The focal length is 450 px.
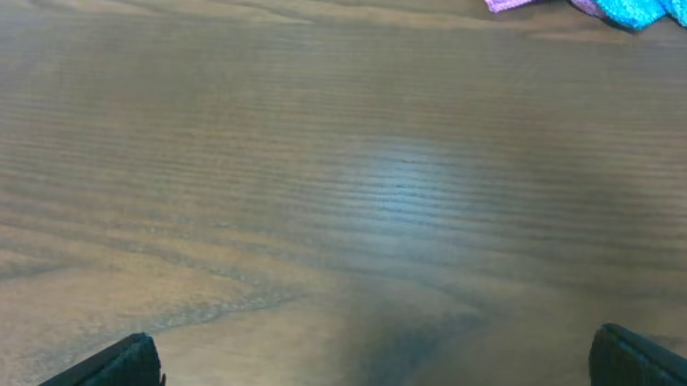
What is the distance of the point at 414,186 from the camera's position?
0.22 m

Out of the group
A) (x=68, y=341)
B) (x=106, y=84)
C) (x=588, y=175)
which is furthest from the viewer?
(x=106, y=84)

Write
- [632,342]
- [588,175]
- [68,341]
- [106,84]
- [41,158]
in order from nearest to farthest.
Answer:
1. [632,342]
2. [68,341]
3. [588,175]
4. [41,158]
5. [106,84]

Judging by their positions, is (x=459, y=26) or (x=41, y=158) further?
(x=459, y=26)

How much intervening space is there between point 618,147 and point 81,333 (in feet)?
0.90

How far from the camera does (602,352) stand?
0.288ft

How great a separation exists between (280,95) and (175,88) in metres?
0.07

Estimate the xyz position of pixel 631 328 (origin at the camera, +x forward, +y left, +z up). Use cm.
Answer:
(17.9, -12.1, -5.7)

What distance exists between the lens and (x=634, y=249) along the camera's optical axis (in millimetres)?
197

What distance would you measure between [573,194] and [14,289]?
0.27 meters

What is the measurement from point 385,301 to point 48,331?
0.486ft

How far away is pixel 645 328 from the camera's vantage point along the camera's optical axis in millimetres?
179

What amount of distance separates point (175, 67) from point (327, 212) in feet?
0.47

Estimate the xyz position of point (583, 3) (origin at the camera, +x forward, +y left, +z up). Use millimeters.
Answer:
(275, -151, 120)

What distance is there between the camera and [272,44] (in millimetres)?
285

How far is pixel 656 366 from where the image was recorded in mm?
71

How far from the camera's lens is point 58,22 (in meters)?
0.31

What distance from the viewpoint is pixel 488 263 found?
19.9 cm

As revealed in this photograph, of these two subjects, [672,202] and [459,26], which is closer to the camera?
[672,202]

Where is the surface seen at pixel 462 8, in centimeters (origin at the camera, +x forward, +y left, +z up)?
(29.2, -7.8, 12.1)

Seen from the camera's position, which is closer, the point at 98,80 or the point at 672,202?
the point at 672,202

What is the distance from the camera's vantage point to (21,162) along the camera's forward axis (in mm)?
250

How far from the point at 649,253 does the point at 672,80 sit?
11.8 cm
